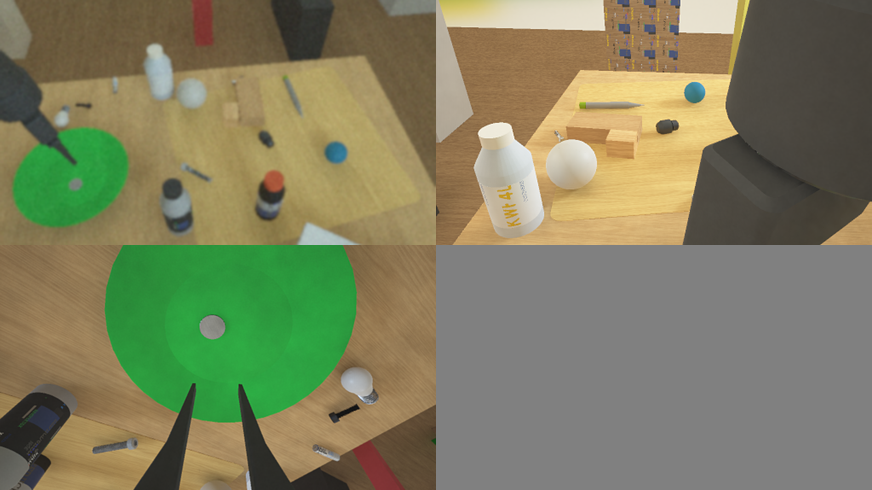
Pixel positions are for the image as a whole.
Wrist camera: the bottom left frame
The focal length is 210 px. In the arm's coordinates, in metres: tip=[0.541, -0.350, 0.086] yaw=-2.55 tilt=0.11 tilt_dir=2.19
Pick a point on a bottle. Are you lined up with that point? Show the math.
Bottle: pixel (31, 429)
Where the gripper would land: (217, 343)
Gap right in the image ≈ -0.173 m
Gap up in the image ≈ -0.066 m
Image right, in the arm's axes = (cos(yaw), sin(yaw)) = (cos(-2.55), sin(-2.55)) = (-0.830, -0.558)
Image up, in the arm's axes = (-sin(yaw), cos(yaw)) = (0.558, -0.830)
Move = gap right · image right + gap up · image up = -0.173 · (-0.830, -0.558) + (-0.066) · (0.558, -0.830) = (0.107, 0.151) m
Goal = tip + move = (0.541, -0.350) + (0.107, 0.151) = (0.648, -0.199) m
Distance to move = √(0.107² + 0.151²) = 0.185 m
Lined up (within 0.02 m)? 0.185 ≥ 0.02, so no
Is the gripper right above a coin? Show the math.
Coin: pixel (212, 326)
Where the gripper would land: (217, 343)
Gap right in the image ≈ -0.005 m
Gap up in the image ≈ 0.018 m
Image right, in the arm's axes = (cos(yaw), sin(yaw)) = (cos(-2.55), sin(-2.55)) = (-0.830, -0.558)
Image up, in the arm's axes = (-sin(yaw), cos(yaw)) = (0.558, -0.830)
Move = gap right · image right + gap up · image up = -0.005 · (-0.830, -0.558) + 0.018 · (0.558, -0.830) = (0.014, -0.012) m
Goal = tip + move = (0.541, -0.350) + (0.014, -0.012) = (0.555, -0.362) m
Distance to move = √(0.014² + (-0.012)²) = 0.018 m
Lined up (within 0.02 m)? 0.018 < 0.02, so yes
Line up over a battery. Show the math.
Battery: pixel (326, 452)
Where the gripper would land: (217, 343)
Gap right in the image ≈ 0.156 m
Gap up in the image ≈ -0.168 m
Image right, in the arm's axes = (cos(yaw), sin(yaw)) = (cos(-2.55), sin(-2.55)) = (-0.830, -0.558)
Image up, in the arm's axes = (-sin(yaw), cos(yaw)) = (0.558, -0.830)
Move = gap right · image right + gap up · image up = 0.156 · (-0.830, -0.558) + (-0.168) · (0.558, -0.830) = (-0.223, 0.052) m
Goal = tip + move = (0.541, -0.350) + (-0.223, 0.052) = (0.318, -0.298) m
Distance to move = √((-0.223)² + 0.052²) = 0.229 m
Lined up before the move (within 0.02 m)? 0.229 ≥ 0.02, so no
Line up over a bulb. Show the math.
Bulb: pixel (360, 384)
Where the gripper would land: (217, 343)
Gap right in the image ≈ 0.139 m
Gap up in the image ≈ -0.030 m
Image right, in the arm's axes = (cos(yaw), sin(yaw)) = (cos(-2.55), sin(-2.55)) = (-0.830, -0.558)
Image up, in the arm's axes = (-sin(yaw), cos(yaw)) = (0.558, -0.830)
Move = gap right · image right + gap up · image up = 0.139 · (-0.830, -0.558) + (-0.030) · (0.558, -0.830) = (-0.132, -0.053) m
Goal = tip + move = (0.541, -0.350) + (-0.132, -0.053) = (0.409, -0.403) m
Distance to move = √((-0.132)² + (-0.053)²) = 0.142 m
Lined up before the move (within 0.02 m)? 0.142 ≥ 0.02, so no
